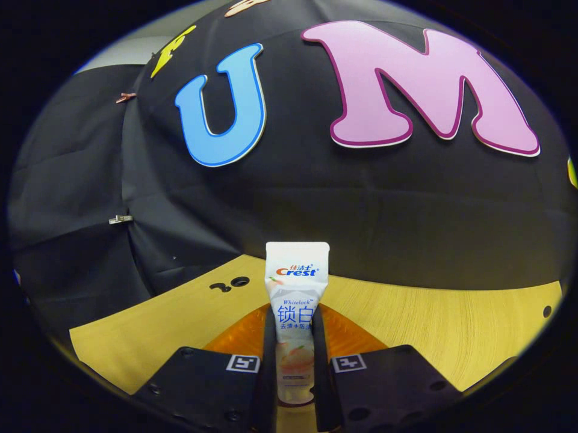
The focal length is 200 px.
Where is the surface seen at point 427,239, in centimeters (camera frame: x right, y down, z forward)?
(24.1, 4.3, 27.1)

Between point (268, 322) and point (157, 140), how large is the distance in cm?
68.0

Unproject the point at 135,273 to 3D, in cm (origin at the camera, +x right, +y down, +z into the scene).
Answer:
(-72.1, 29.3, 65.1)

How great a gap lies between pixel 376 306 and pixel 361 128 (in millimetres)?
366

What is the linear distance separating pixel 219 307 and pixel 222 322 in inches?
2.25

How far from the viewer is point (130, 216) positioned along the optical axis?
644mm

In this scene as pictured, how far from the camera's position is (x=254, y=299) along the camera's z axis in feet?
1.327

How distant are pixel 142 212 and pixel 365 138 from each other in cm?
83.0

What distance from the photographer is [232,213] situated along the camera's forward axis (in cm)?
52.8

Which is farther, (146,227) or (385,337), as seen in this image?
(146,227)

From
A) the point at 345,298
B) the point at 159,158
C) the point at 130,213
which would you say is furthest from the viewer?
the point at 130,213

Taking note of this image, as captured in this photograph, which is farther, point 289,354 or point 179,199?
point 179,199

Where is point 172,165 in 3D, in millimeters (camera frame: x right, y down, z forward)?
(-367, -184, 511)

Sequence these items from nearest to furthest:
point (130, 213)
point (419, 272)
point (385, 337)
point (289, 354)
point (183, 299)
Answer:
1. point (289, 354)
2. point (385, 337)
3. point (419, 272)
4. point (183, 299)
5. point (130, 213)

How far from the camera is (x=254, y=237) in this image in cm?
54.5

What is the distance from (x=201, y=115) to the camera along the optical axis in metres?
0.382

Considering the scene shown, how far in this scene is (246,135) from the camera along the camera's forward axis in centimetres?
34.7

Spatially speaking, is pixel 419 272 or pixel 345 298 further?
pixel 345 298

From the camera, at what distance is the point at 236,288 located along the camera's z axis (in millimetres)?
450

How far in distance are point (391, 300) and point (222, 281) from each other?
436 millimetres

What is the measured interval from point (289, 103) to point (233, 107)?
0.134 metres

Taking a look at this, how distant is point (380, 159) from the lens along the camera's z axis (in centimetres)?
25.3

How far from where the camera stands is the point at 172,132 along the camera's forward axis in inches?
17.81
